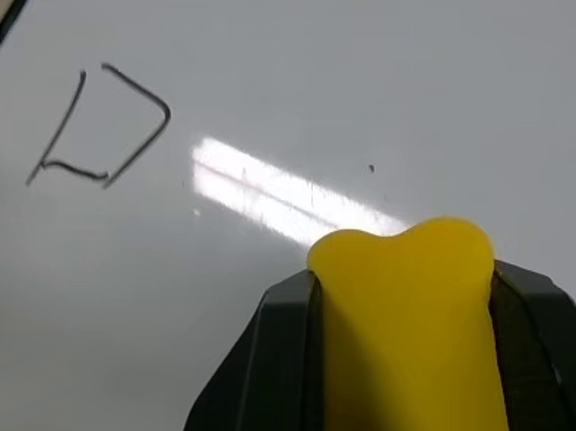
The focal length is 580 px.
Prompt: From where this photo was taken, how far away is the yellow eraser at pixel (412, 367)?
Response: From the viewpoint of this photo, the yellow eraser at pixel (412, 367) is 8.7 cm away.

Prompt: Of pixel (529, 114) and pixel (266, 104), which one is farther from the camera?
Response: Between pixel (266, 104) and pixel (529, 114), the more distant from the lens is pixel (266, 104).

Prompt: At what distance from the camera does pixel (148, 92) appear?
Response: The estimated depth of pixel (148, 92) from the camera is 16.8 cm.

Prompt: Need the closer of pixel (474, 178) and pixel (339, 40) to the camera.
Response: In the comparison between pixel (474, 178) and pixel (339, 40), the closer to the camera is pixel (474, 178).

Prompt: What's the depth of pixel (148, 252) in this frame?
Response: The range from the camera to pixel (148, 252) is 15.4 cm.

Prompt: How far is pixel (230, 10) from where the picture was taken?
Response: Along the camera's viewing axis, pixel (230, 10) is 16.8 cm out.

